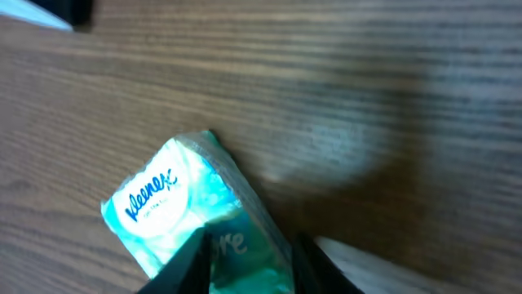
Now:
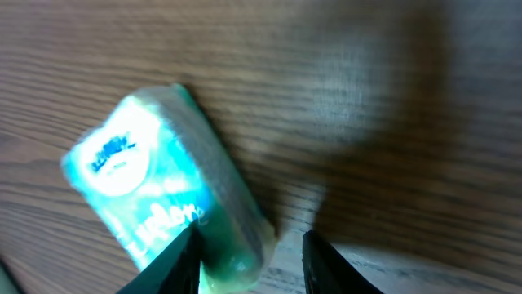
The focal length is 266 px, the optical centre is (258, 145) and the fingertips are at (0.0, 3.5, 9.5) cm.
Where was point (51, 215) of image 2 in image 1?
[54, 265]
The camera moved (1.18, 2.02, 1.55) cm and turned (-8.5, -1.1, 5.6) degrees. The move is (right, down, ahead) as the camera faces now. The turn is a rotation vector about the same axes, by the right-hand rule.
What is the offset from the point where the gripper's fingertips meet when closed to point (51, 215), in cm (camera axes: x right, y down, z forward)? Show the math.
Match in image 1: (54, 265)
Lens distortion: small
Corrected for the turn = (54, 265) rotated by (8.5, 1.1, -5.6) degrees = (83, 236)
Disparity in x = 83 - 51 = 32 px
Pixels from centre = 83 - 258 = -175 px
Depth = (focal length · move right - pixels from centre · move ahead) / disparity = (266 · 1.18 - (-175) · 1.55) / 32 = (313.88 - (-271.25)) / 32 = 585.13 / 32 = 18.3 cm
Right of the camera ≈ -14.5 cm
Down from the camera ≈ 4.8 cm
From the fingertips = (right, down, depth) - fingertips = (-14.5, 4.8, 18.3) - (0.0, 3.5, 9.5) = (-14.5, 1.3, 8.8) cm
If I closed now, would that point be between the fingertips? no
